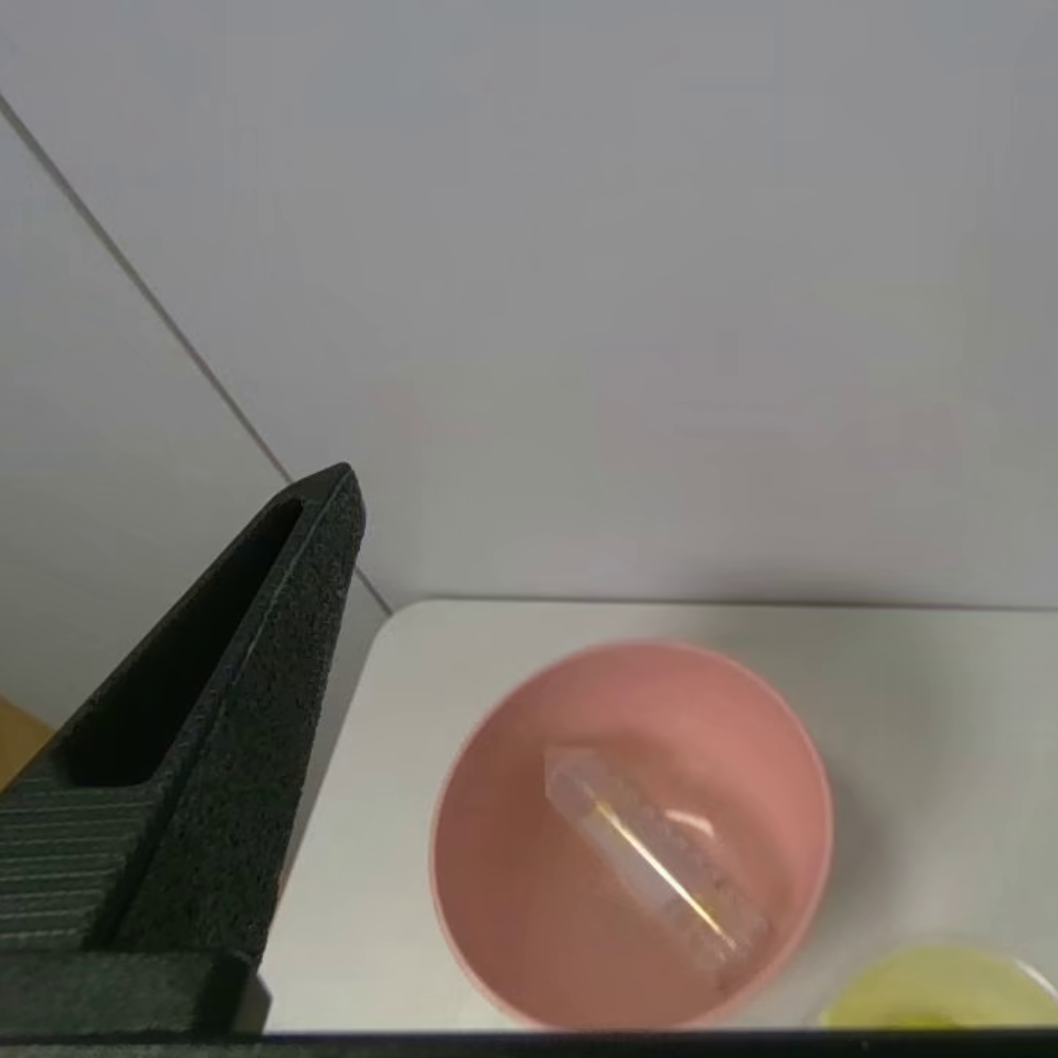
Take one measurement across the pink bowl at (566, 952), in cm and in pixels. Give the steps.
Actual span ≈ 14.9 cm
Edge pixels: (432, 835), (832, 835)
Span in the image = 832 − 432 = 400 px
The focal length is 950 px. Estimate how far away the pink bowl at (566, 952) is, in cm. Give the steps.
Depth = focal length × actual span ÷ span in the image = 950 × 14.9 ÷ 400 = 35.4 cm
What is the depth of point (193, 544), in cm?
49.5
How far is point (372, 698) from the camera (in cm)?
49.1
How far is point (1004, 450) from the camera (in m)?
0.36
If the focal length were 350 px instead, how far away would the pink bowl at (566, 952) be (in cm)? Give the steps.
Depth = focal length × actual span ÷ span in the image = 350 × 14.9 ÷ 400 = 13.0 cm
